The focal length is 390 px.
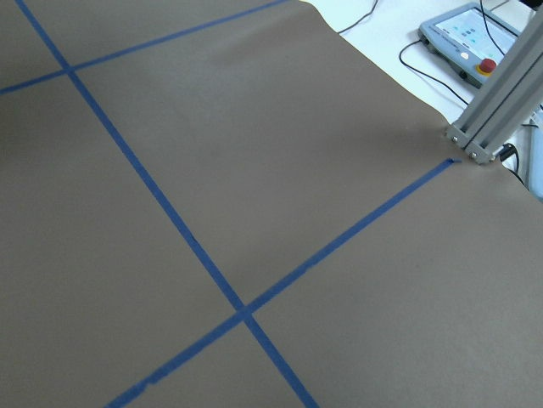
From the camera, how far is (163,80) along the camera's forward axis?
536 millimetres

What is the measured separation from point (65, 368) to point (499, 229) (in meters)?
0.485

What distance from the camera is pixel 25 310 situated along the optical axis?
353 millimetres

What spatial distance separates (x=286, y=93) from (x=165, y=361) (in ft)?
1.239

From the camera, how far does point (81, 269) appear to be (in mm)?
381

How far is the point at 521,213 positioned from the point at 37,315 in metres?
0.550

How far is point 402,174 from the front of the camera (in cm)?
50.2

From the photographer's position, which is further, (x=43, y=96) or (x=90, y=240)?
(x=43, y=96)

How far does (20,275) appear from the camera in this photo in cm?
36.9

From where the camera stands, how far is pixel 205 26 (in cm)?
61.2

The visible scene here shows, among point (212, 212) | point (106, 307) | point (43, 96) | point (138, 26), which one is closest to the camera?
point (106, 307)

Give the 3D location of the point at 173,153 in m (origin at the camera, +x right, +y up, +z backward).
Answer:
(-0.119, 0.059, -0.471)

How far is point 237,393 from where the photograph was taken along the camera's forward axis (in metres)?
0.340

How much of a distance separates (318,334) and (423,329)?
0.109 metres

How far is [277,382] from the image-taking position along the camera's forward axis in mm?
350

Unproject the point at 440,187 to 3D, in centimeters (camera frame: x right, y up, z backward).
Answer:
(21.4, 1.9, -49.9)

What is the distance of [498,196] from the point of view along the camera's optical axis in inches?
19.83

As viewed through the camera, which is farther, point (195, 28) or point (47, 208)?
point (195, 28)

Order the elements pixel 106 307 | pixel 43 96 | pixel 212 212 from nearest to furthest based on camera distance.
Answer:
pixel 106 307 < pixel 212 212 < pixel 43 96

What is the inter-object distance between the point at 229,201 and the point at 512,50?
1.151 ft

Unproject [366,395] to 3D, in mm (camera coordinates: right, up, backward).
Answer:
(85, -174, -354)

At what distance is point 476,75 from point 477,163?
1.103 feet

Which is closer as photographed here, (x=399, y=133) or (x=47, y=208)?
(x=47, y=208)
